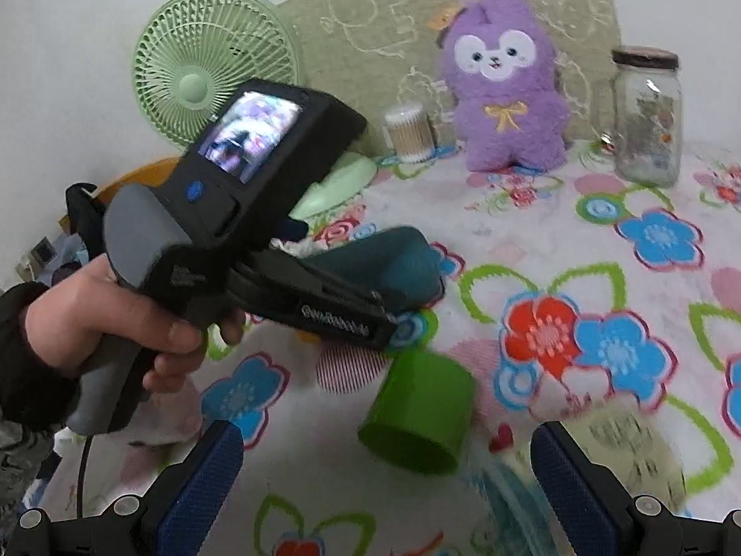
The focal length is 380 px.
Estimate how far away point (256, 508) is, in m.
0.205
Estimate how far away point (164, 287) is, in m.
0.129
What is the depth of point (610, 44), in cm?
32.0
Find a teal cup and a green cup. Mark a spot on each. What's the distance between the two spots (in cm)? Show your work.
Teal cup: at (398, 268), depth ~ 26.3 cm
Green cup: at (420, 414), depth ~ 16.8 cm
Offset in the image plane ~ 7.8 cm
Depth offset = 26.3 - 16.8 = 9.5 cm
Distance = sqrt(offset in the image plane**2 + depth offset**2) = sqrt(7.8**2 + 9.5**2) = 12.3 cm
